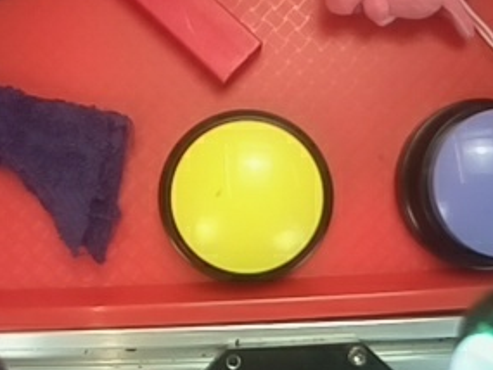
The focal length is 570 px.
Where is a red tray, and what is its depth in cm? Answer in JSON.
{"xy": [239, 287], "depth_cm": 30.1}
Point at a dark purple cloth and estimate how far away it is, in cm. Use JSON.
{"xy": [47, 158], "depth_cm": 30.4}
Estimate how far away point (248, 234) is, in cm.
27.7
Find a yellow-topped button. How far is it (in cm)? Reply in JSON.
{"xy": [246, 194], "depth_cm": 27.8}
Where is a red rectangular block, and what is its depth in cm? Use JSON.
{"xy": [177, 6], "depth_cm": 30.4}
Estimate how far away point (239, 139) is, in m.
0.281
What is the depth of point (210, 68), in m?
0.301
